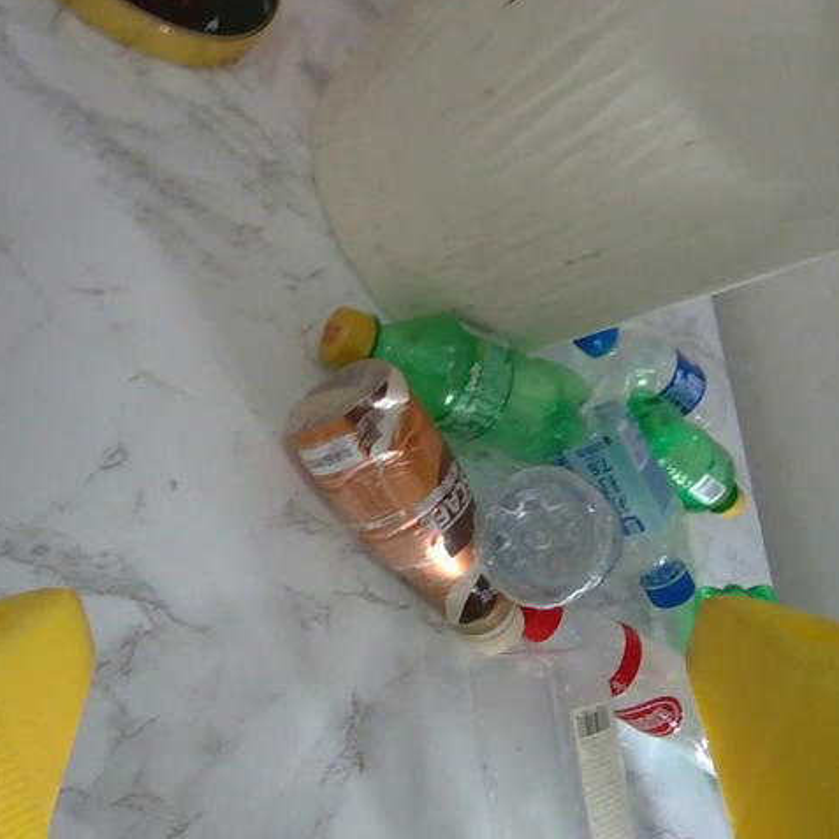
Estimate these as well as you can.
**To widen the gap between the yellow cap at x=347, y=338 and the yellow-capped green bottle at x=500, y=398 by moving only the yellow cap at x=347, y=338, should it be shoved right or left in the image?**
Left

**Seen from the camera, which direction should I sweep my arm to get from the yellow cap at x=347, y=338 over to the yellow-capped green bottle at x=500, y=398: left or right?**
Right

